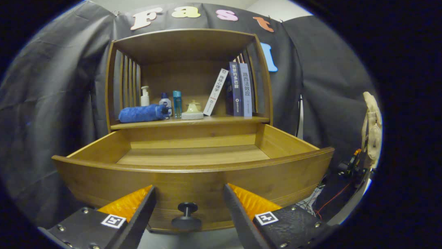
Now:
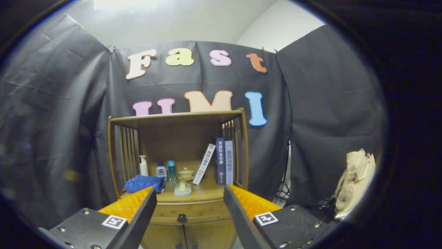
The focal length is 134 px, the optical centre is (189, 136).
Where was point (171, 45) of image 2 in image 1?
[177, 5]
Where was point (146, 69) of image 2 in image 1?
[152, 20]
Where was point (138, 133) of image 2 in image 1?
[141, 70]
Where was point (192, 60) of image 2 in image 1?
[198, 14]
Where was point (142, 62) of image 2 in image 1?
[148, 16]
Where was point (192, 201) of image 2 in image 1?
[204, 123]
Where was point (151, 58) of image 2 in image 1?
[157, 13]
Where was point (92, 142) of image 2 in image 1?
[90, 86]
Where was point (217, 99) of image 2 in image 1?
hidden
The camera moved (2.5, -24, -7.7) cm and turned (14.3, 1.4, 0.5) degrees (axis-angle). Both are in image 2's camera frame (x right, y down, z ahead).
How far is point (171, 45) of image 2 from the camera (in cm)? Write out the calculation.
Same point in image 1: (177, 5)
Lens distortion: too large to triangulate
Estimated depth ≈ 93.9 cm
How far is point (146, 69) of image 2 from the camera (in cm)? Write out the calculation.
Same point in image 1: (152, 20)
Lens distortion: too large to triangulate
Estimated depth ≈ 90.4 cm
